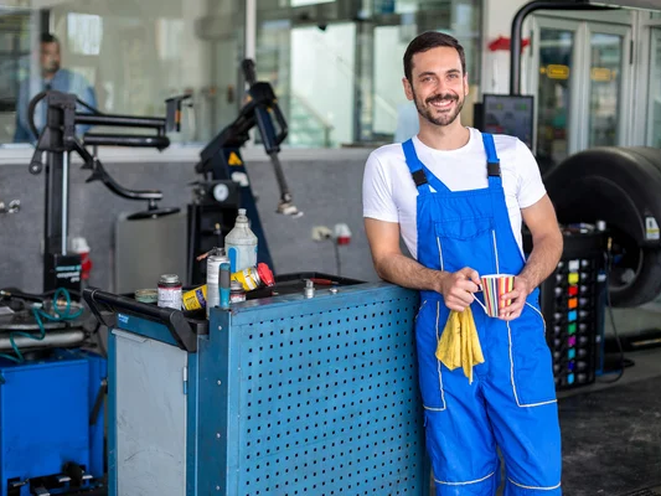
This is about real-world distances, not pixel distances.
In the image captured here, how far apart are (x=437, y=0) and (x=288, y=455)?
524 centimetres

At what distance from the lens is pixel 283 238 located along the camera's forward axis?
645 centimetres

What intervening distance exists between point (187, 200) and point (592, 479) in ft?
9.80

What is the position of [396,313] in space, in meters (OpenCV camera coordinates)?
(0.18, 0.18, 2.88)

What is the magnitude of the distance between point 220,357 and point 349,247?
14.1 feet

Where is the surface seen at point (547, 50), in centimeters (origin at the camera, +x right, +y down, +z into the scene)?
(159, -145, 750)

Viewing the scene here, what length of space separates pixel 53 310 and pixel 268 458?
4.79 ft

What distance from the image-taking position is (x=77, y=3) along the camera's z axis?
18.9ft

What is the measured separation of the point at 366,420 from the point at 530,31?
5.15 metres

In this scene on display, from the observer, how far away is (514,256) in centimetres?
277

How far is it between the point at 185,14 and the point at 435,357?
3977 mm

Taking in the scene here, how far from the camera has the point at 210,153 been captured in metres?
5.24

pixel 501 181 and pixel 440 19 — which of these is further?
pixel 440 19

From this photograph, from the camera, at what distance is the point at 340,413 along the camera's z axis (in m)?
2.73

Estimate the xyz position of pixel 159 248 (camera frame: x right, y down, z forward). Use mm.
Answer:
(-953, 3, 5746)

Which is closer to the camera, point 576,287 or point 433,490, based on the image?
point 433,490

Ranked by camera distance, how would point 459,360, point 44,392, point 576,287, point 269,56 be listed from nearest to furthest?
point 459,360 < point 44,392 < point 576,287 < point 269,56

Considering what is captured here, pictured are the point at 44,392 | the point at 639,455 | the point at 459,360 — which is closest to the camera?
the point at 459,360

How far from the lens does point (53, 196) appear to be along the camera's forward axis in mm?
4161

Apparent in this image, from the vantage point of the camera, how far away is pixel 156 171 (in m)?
5.91

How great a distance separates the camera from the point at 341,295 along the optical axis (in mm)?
2699

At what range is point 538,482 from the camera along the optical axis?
272cm
